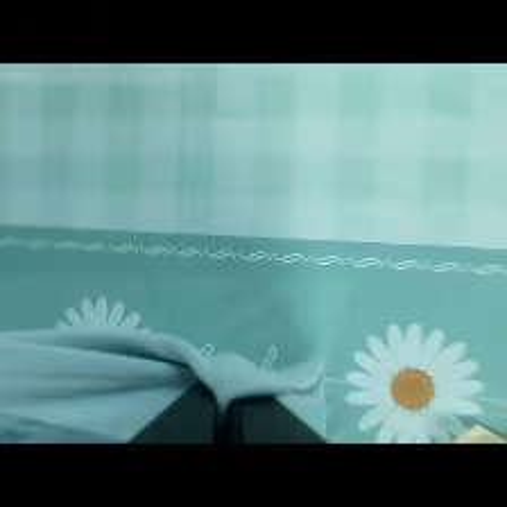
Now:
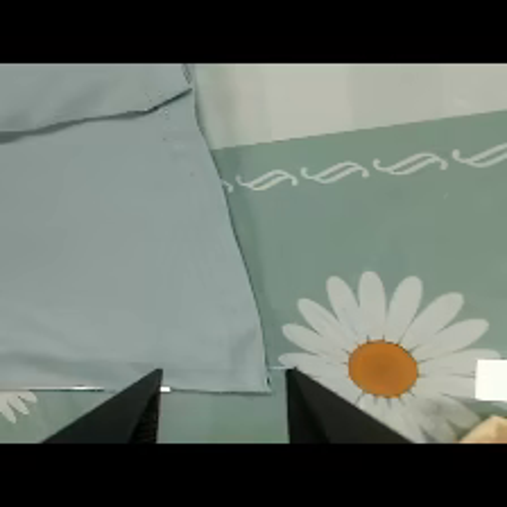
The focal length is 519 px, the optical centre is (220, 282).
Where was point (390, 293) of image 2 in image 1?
[424, 338]
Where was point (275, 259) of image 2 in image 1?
[359, 308]
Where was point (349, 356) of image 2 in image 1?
[393, 378]
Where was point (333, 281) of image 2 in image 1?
[391, 327]
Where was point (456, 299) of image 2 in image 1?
[461, 347]
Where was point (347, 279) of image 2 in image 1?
[400, 327]
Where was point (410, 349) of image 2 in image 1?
[431, 376]
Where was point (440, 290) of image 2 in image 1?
[453, 340]
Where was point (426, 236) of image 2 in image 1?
[449, 307]
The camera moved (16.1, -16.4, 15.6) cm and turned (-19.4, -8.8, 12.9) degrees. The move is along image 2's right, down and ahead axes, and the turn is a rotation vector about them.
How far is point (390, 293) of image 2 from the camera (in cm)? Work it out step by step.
Same point in image 1: (424, 338)
Lens distortion: small
Corrected for the turn = (424, 338) rotated by (19.4, 8.8, -12.9) degrees = (520, 95)
Disparity in y = 95 - 293 = -198 px
Pixels from centre = 95 - 282 = -187 px
Depth = (focal length * move down - pixels from centre * move ahead) / disparity = (519 * (-16.4) - (-187) * 15.6) / (-198) = (-8511.6 - (-2917.2)) / (-198) = -5594.4 / (-198) = 28.3 cm
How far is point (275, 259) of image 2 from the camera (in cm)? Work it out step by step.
Same point in image 1: (359, 308)
Lens distortion: small
Corrected for the turn = (359, 308) rotated by (19.4, 8.8, -12.9) degrees = (441, 79)
Disparity in y = 79 - 259 = -180 px
Pixels from centre = 79 - 282 = -203 px
Depth = (focal length * move down - pixels from centre * move ahead) / disparity = (519 * (-16.4) - (-203) * 15.6) / (-180) = (-8511.6 - (-3166.8)) / (-180) = -5344.8 / (-180) = 29.7 cm
